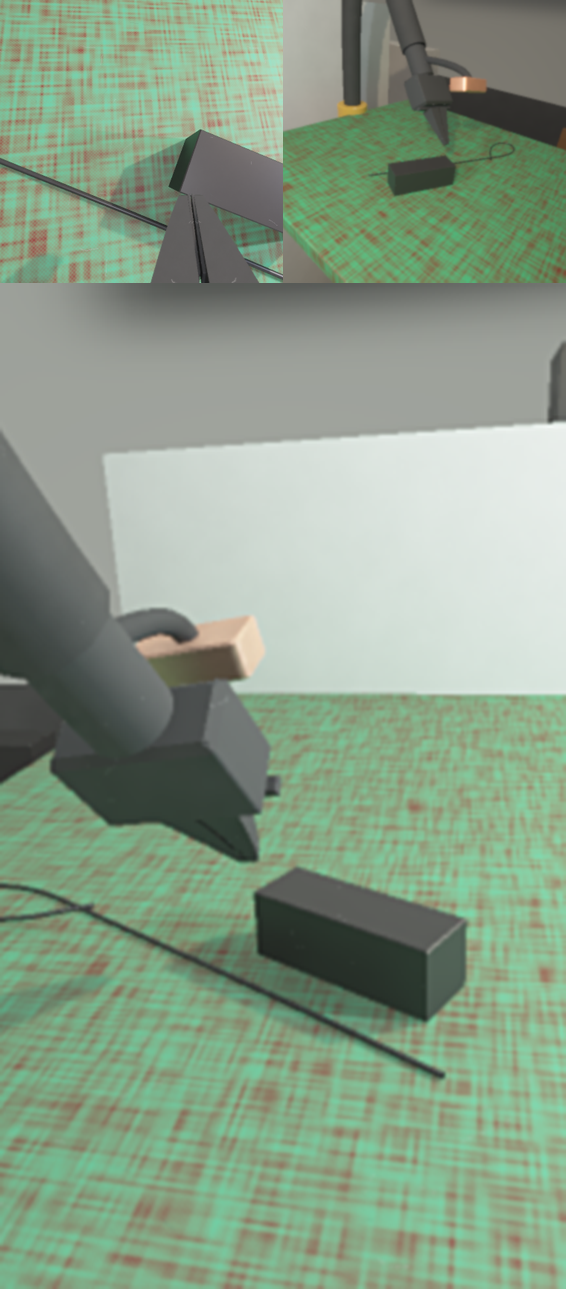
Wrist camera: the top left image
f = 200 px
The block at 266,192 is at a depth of 12.7cm.
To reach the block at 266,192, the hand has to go right.
